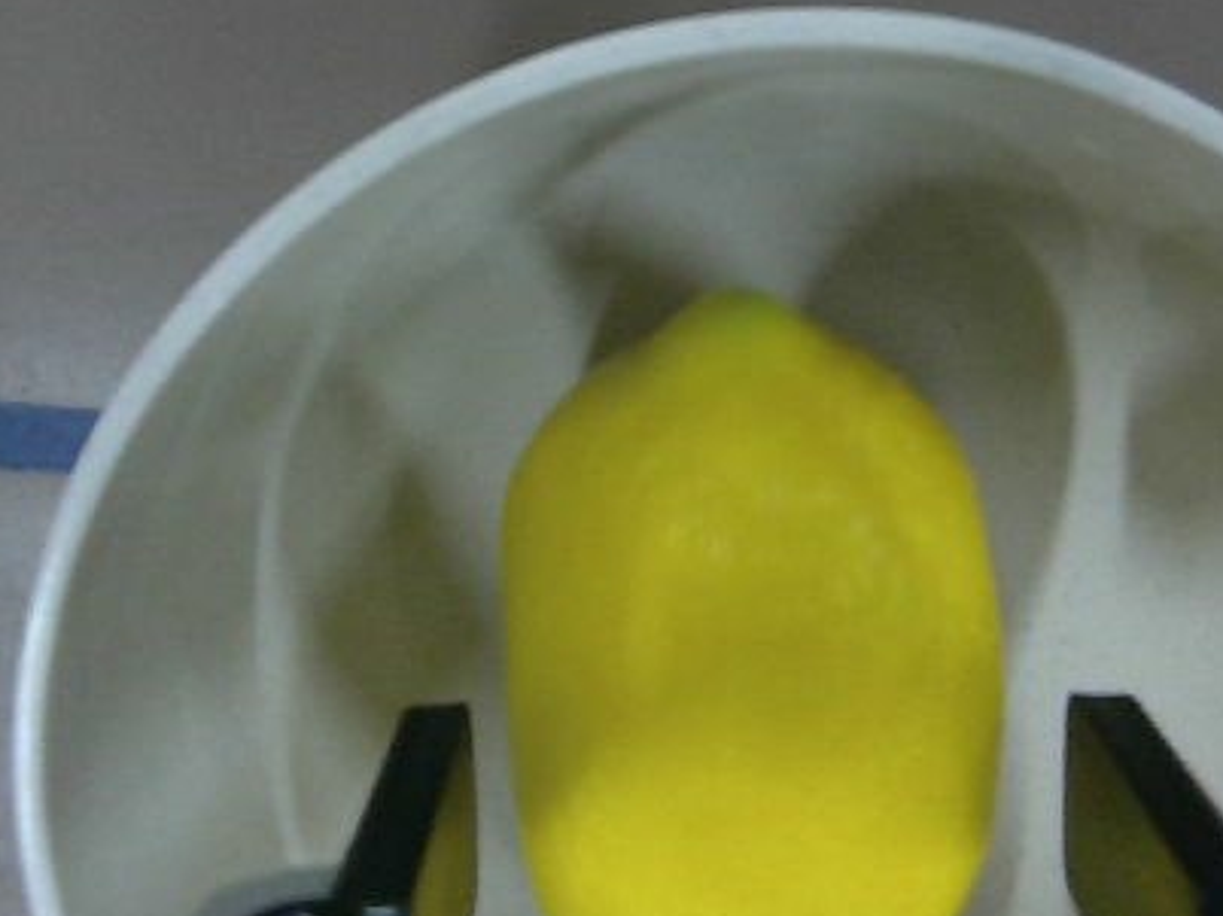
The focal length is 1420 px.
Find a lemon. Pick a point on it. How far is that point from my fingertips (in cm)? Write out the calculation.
Where the fingertips would meet: at (764, 765), depth ≈ 16.0 cm
Lemon: at (759, 695), depth ≈ 14.7 cm
Ahead = object depth - fingertip depth = 14.7 - 16.0 = -1.3 cm
Right of the fingertips ≈ -0.1 cm
Down from the fingertips ≈ -1.2 cm
Total distance = √(ahead² + right² + down²) = √((-1.3)² + (-0.1)² + (-1.2)²) = 1.8 cm
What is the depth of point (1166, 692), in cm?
18.6
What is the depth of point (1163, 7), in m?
0.195
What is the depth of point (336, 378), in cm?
18.2
